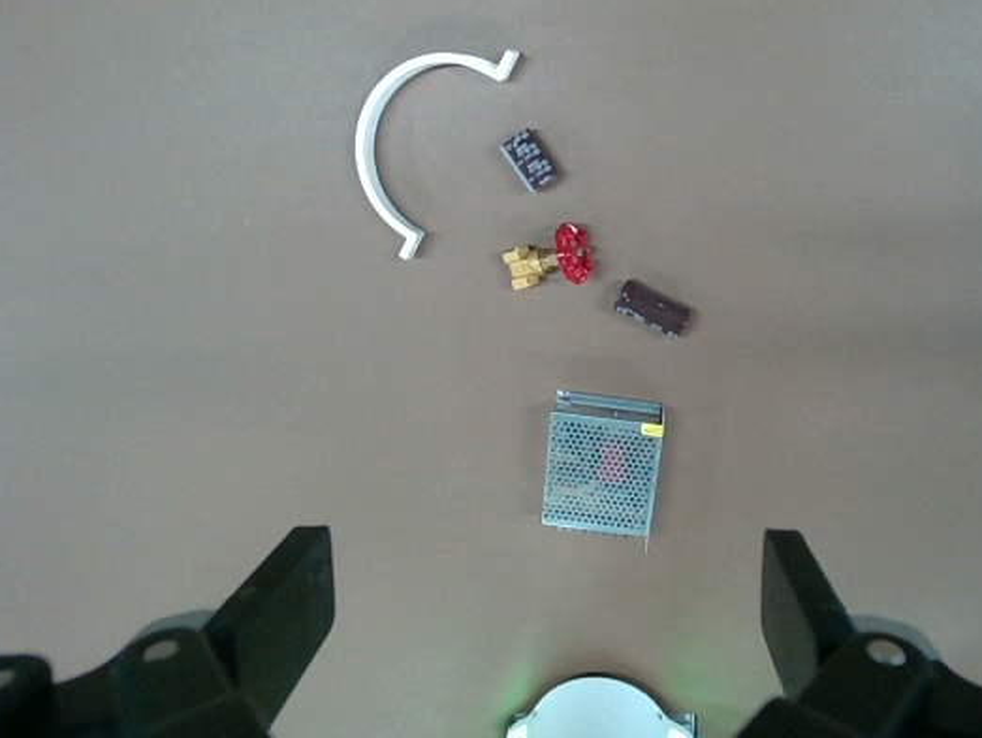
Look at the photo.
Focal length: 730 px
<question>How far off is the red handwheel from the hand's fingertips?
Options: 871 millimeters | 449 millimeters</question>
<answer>449 millimeters</answer>
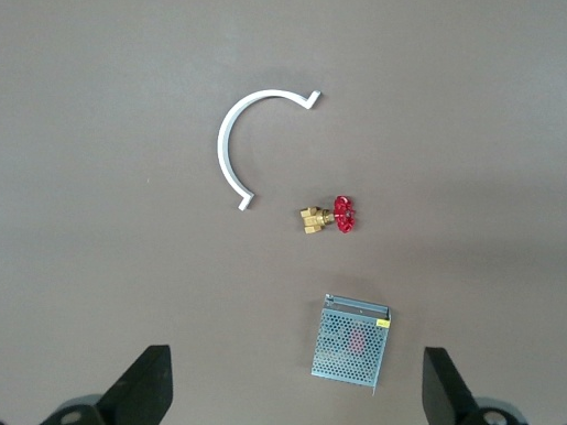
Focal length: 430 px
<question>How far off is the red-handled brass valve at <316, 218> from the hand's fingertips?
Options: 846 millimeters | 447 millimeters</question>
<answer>447 millimeters</answer>
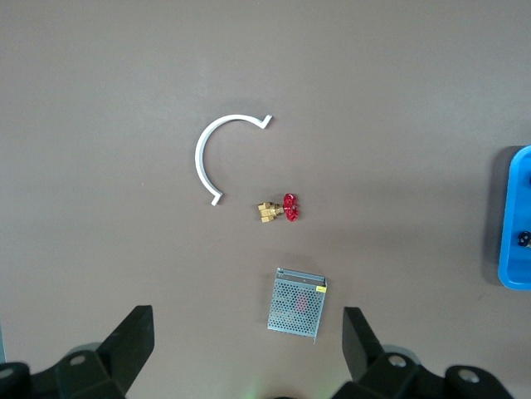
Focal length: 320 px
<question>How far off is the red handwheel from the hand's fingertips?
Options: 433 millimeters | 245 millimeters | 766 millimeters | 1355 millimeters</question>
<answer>433 millimeters</answer>
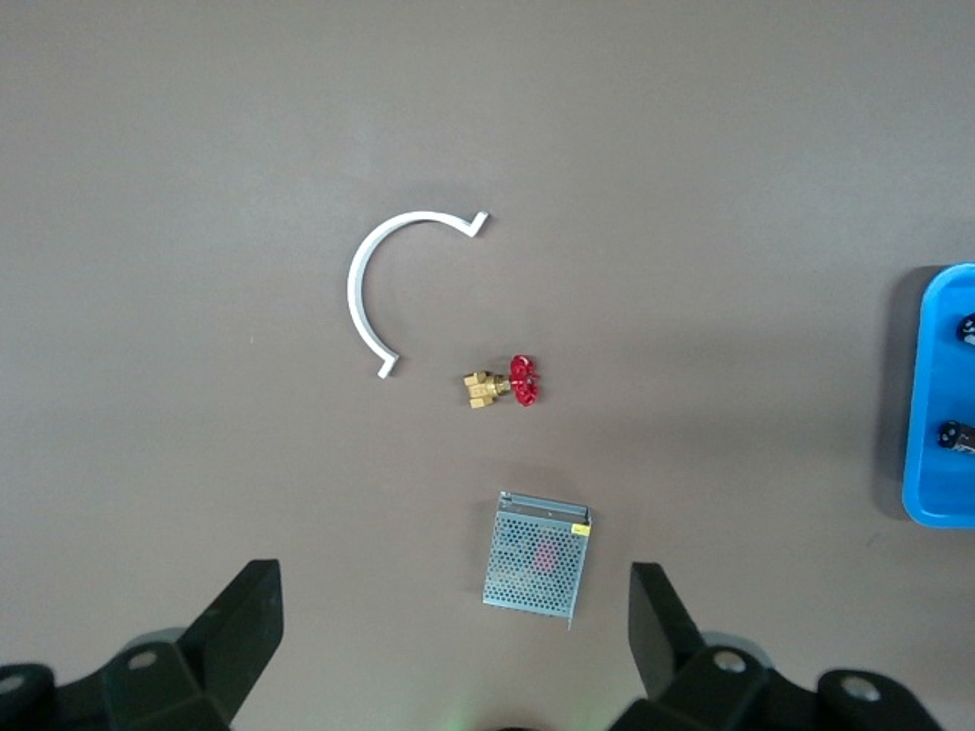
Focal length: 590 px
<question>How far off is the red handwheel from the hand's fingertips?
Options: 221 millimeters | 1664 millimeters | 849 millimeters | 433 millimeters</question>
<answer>433 millimeters</answer>
